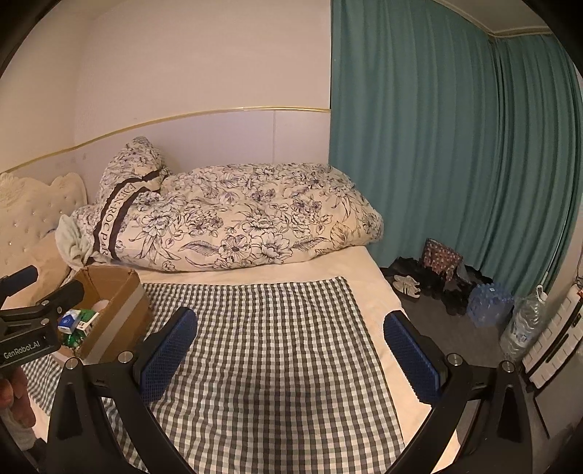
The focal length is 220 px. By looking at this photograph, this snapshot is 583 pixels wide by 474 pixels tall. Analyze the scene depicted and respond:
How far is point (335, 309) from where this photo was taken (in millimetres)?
541

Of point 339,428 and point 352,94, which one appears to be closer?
point 339,428

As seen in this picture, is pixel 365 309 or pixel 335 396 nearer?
pixel 335 396

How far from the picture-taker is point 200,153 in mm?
1241

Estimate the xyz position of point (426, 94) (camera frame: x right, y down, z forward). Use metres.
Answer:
(0.944, -1.044, 1.087)

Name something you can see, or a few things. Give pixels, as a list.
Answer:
- blue-and-white carton [70,322]
- large plastic bottle [525,323]

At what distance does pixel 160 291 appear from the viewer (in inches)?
23.50

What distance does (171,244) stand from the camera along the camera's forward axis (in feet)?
2.145

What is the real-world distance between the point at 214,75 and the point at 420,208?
1714mm

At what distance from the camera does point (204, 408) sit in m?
0.308

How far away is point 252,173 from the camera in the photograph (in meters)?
0.907

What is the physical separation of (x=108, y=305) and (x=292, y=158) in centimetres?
120.8

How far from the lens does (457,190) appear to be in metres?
1.420

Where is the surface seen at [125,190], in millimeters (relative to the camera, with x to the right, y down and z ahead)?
(-645, -210, 682)

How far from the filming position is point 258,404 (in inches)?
12.86

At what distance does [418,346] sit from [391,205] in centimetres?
159.5

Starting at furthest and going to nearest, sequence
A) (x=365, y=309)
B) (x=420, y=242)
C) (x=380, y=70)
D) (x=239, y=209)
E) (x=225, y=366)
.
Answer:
(x=420, y=242)
(x=380, y=70)
(x=239, y=209)
(x=365, y=309)
(x=225, y=366)

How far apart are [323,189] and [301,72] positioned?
0.818 m
